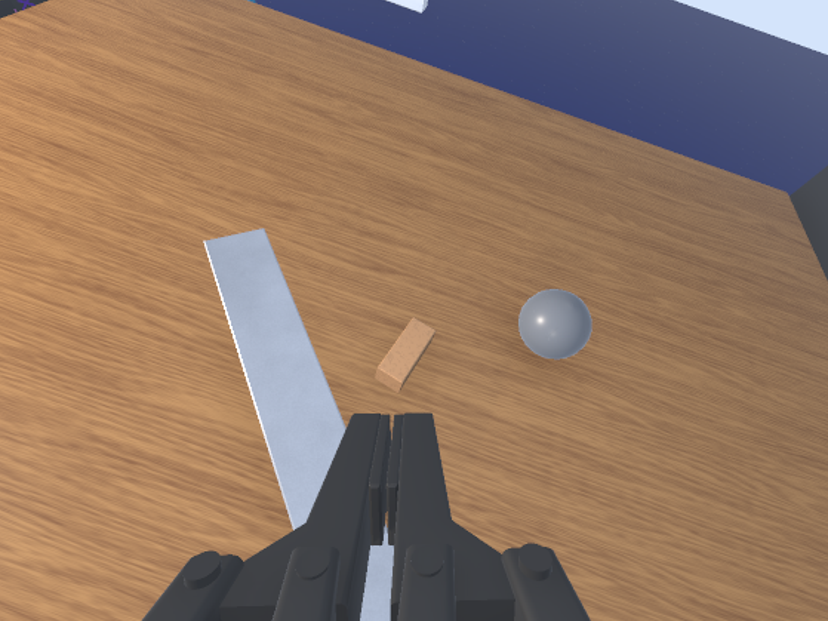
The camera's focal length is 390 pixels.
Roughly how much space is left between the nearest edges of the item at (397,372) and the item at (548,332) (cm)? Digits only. 6.9
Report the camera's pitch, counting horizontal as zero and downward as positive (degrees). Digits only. 57
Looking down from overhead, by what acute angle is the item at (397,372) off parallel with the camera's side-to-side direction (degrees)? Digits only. 60
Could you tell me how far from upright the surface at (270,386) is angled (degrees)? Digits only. 90
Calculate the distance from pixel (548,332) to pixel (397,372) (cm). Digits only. 11.6
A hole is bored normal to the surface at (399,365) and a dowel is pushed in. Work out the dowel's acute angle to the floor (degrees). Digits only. 90
